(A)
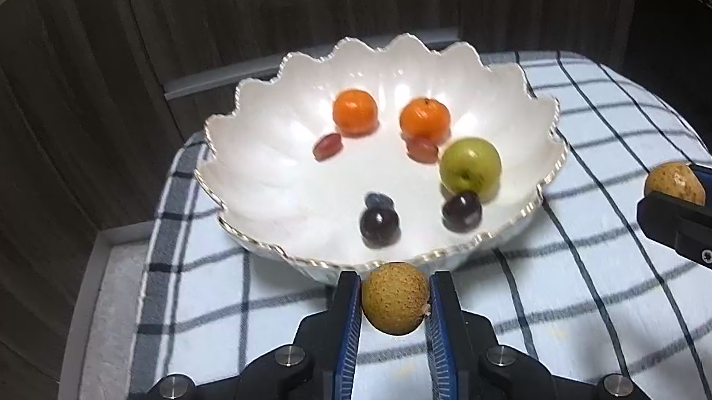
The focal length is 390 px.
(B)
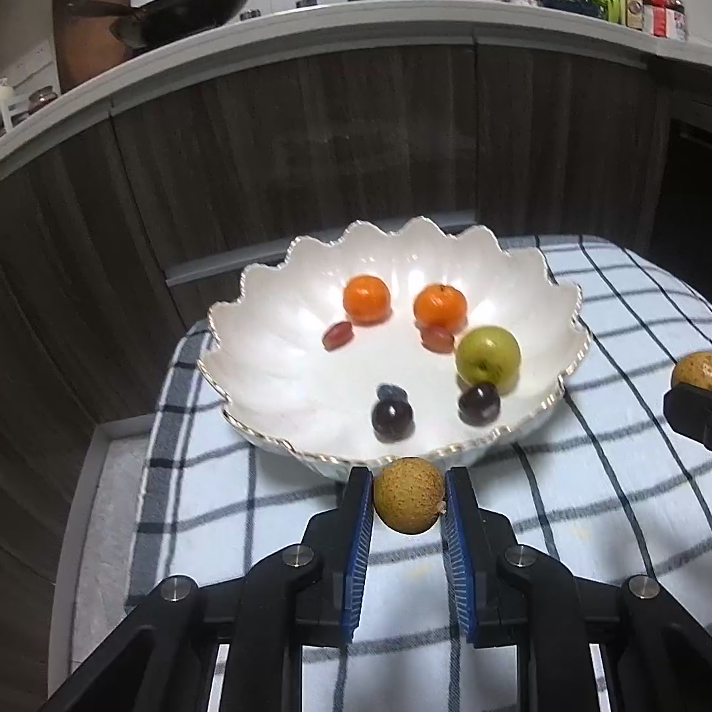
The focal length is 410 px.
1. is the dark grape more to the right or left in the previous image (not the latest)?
Right.
